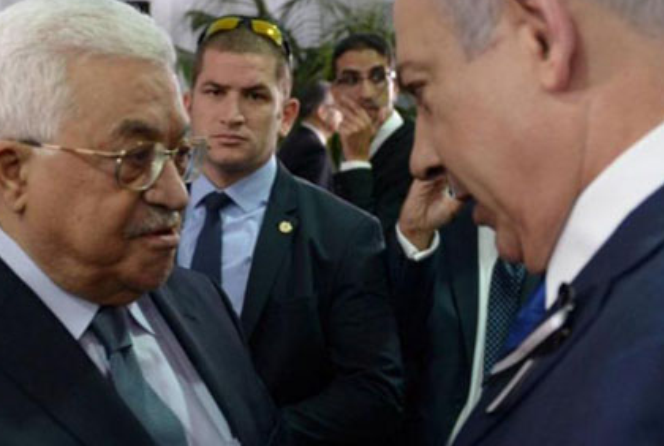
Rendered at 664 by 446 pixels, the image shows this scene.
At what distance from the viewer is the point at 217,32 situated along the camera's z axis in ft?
8.14

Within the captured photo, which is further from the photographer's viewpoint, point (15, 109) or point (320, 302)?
point (320, 302)

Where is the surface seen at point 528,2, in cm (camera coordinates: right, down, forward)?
(18, -20, 97)

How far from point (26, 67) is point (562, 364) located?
792 mm

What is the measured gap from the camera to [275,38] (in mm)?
2487

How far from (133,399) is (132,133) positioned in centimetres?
34

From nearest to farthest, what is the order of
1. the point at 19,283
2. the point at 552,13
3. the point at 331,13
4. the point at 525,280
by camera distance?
the point at 552,13 → the point at 19,283 → the point at 525,280 → the point at 331,13

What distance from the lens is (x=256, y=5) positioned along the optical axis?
7.74 meters

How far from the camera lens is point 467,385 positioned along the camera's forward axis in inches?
86.7

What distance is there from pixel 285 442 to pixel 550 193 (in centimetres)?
79

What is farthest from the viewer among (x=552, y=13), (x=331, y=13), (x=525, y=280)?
(x=331, y=13)

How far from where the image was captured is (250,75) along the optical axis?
2.46 meters

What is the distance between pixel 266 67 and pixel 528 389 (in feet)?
5.45

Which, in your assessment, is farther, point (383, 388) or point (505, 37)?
point (383, 388)

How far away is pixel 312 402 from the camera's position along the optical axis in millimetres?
2115

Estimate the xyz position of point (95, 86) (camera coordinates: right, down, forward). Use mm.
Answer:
(-299, -173, 1356)

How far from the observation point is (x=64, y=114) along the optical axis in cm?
136

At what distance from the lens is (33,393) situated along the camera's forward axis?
4.02 ft

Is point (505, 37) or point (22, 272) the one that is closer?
point (505, 37)

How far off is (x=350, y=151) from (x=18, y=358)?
199cm

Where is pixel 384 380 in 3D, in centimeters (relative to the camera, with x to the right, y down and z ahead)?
(11, 32, 217)

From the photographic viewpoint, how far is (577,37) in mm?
960

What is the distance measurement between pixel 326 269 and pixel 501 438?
1.31 metres
